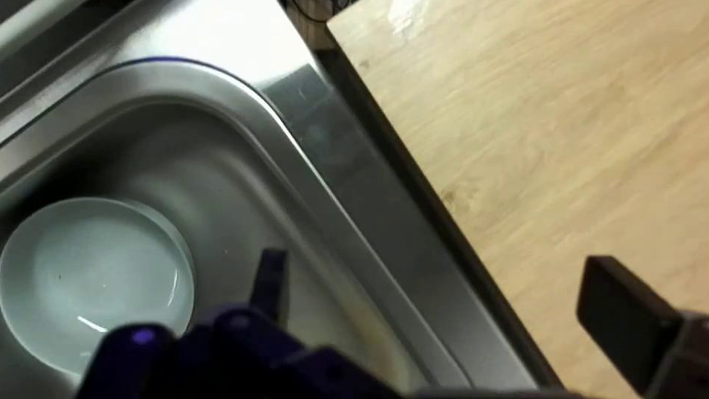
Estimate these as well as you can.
Q: If you measured straight from the point at x=667, y=88 to the pale bowl at x=94, y=278 with a ruler, what would you get in m? Format: JSON
A: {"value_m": 0.555}
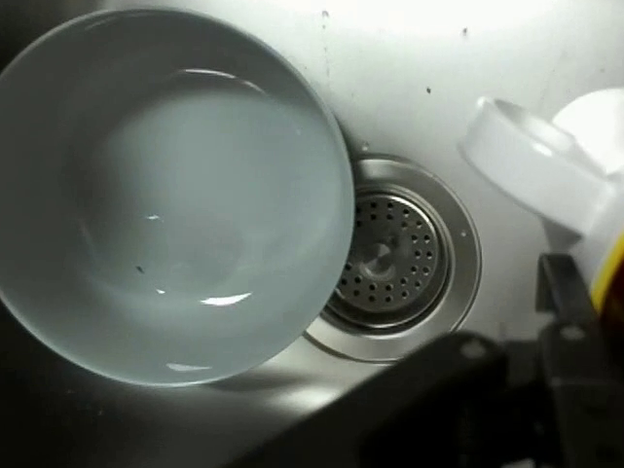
Q: If you measured straight from the sink at x=416, y=111 to the pale bowl at x=158, y=198 with a ruler, what would you get in m? Format: JSON
A: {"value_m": 0.151}
